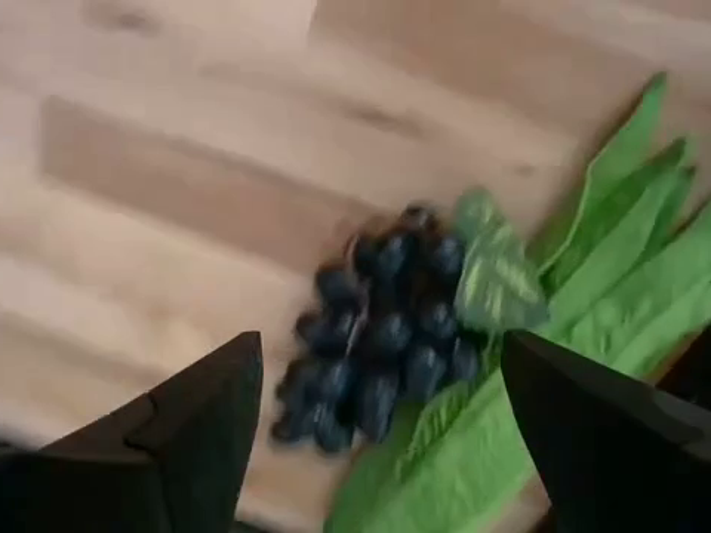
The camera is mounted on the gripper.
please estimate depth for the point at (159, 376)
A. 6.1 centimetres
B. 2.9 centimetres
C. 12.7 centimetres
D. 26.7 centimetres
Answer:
D
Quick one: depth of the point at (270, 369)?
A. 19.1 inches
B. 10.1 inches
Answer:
B
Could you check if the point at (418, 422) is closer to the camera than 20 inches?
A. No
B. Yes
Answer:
B
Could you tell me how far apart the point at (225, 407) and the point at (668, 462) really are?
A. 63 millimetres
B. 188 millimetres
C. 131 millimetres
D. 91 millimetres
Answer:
A
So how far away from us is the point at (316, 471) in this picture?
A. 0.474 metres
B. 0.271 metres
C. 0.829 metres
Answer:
B
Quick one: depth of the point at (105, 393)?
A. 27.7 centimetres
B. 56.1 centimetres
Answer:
A
